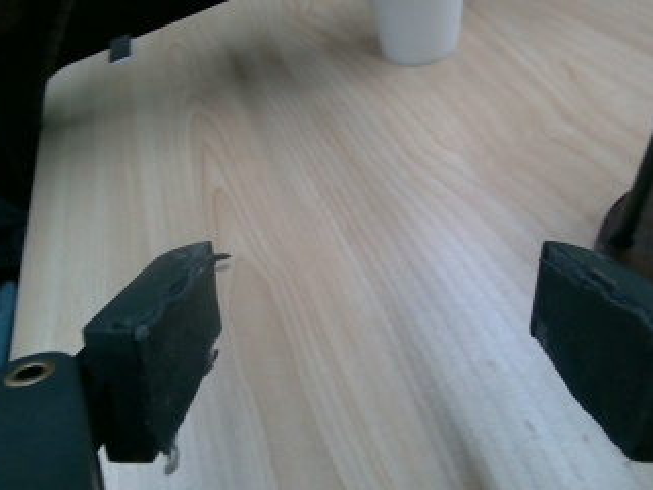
distance from camera to the surface at (x=9, y=305)? Measure in cm. Use a full sentence.
From the viewpoint of this photo, the surface at (x=9, y=305) is 27.1 centimeters away.
Let me know the depth of the surface at (x=123, y=246). Measure in cm. Use a full sentence.
From the viewpoint of this photo, the surface at (x=123, y=246) is 25.9 centimeters away.
Tell me how far into the scene the surface at (x=276, y=456) sits, measured from the camera. Measure in cm. Use a full sentence.
The camera's distance to the surface at (x=276, y=456) comes out to 16.8 centimeters.
